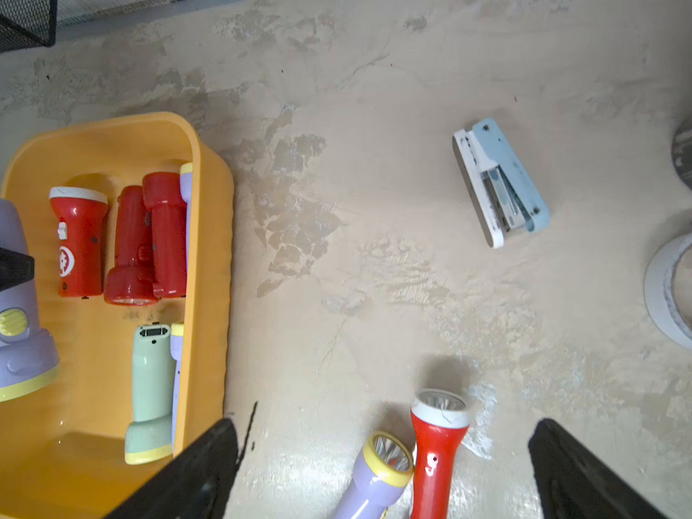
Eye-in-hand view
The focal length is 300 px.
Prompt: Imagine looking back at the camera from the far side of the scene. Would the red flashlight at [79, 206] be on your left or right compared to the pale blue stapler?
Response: Right

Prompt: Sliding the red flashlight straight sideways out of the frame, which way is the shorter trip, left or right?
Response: Left

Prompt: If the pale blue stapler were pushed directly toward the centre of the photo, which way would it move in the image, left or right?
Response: Left

